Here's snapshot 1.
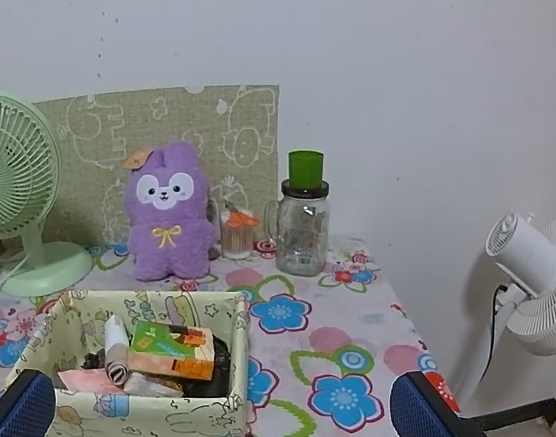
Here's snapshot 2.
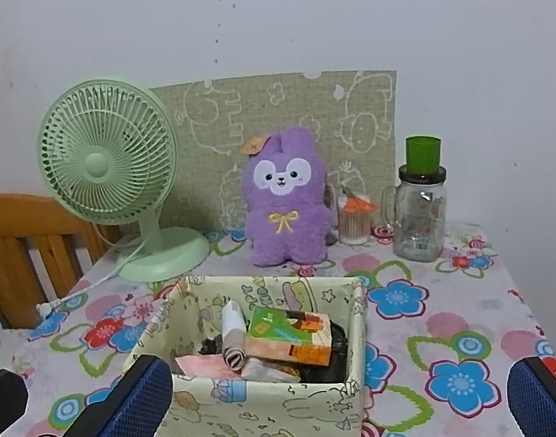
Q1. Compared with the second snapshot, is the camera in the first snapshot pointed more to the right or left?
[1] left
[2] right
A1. [2]

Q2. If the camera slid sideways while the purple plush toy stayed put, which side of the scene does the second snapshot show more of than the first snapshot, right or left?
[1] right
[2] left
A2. [2]

